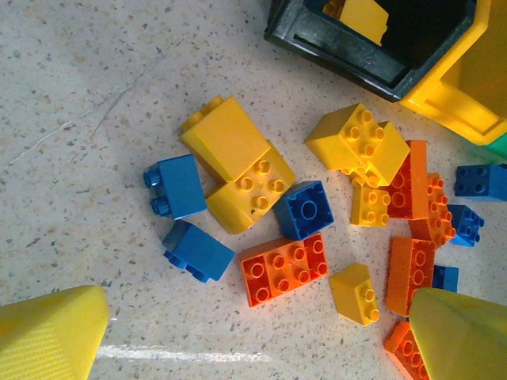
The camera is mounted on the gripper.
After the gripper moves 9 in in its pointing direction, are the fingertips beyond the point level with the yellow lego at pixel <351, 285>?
yes

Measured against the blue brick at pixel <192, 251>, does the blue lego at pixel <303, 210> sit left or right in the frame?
right

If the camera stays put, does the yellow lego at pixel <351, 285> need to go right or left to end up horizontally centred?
left

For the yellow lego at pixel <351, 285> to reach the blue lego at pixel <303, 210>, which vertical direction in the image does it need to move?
up

